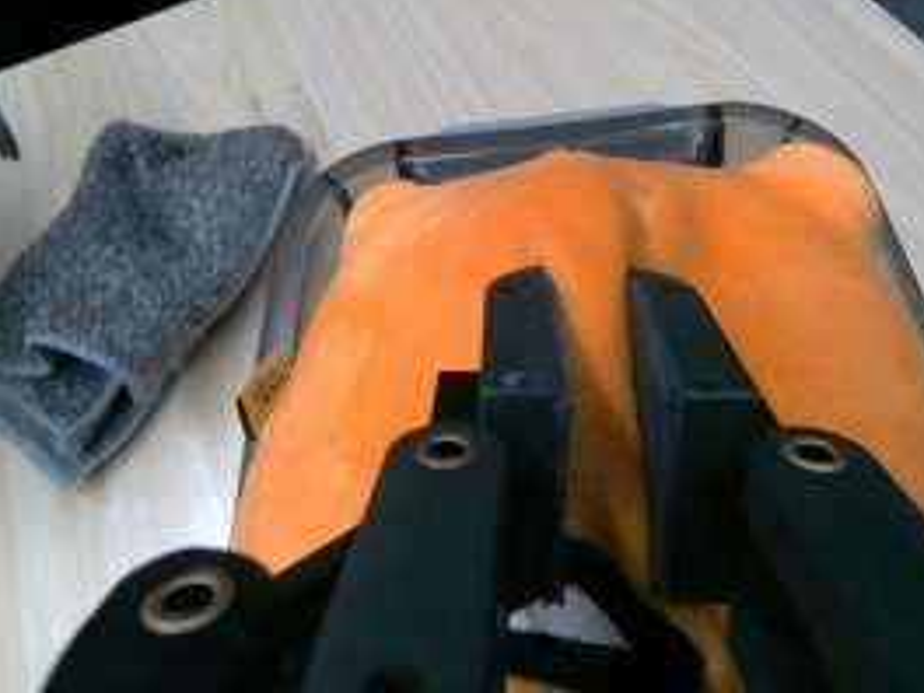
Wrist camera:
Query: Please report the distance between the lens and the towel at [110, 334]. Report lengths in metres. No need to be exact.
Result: about 0.29 metres
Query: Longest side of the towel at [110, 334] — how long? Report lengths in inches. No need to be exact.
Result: about 7 inches
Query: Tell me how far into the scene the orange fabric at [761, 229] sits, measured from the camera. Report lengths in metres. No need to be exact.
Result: about 0.11 metres
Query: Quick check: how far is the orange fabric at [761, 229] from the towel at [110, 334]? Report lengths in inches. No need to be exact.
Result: about 10 inches
